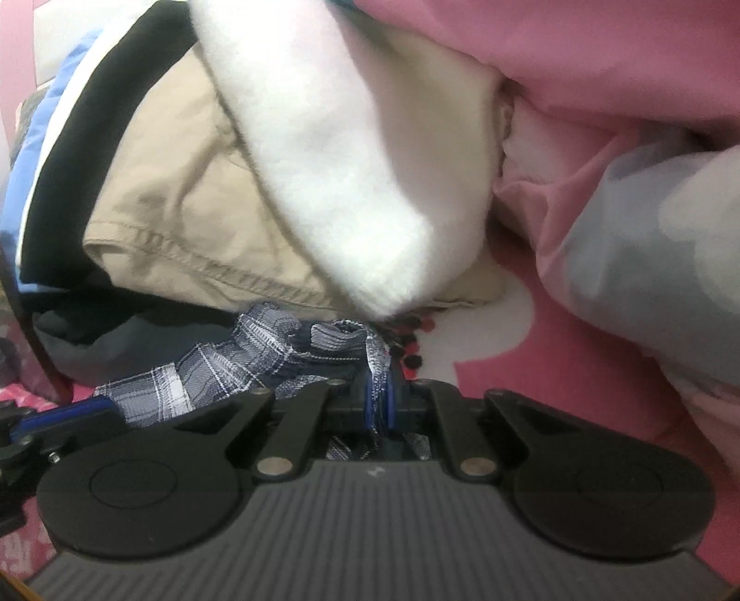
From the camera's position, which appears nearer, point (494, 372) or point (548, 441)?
point (548, 441)

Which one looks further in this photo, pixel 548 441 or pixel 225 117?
pixel 225 117

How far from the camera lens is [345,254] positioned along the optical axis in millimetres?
185

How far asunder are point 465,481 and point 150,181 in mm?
193

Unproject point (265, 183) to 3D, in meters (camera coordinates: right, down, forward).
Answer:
(-0.061, -0.062, 0.173)

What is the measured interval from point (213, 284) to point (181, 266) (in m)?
0.020

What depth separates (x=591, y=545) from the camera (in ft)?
0.111

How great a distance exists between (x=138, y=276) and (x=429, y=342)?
18.2 cm

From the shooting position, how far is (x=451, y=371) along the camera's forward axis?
8.48 inches

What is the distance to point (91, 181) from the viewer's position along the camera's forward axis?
0.475 ft

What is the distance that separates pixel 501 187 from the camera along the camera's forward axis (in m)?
0.193

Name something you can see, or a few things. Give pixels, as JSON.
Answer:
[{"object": "pink bed cover", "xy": [531, 392]}]

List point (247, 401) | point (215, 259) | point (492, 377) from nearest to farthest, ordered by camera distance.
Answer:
point (247, 401), point (215, 259), point (492, 377)

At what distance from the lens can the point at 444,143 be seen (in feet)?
0.664

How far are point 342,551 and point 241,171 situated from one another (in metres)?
0.182

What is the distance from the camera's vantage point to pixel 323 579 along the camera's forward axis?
0.034m

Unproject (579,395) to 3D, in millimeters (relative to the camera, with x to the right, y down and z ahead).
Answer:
(133, 64, 194)

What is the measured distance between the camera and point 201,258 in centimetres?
16.1
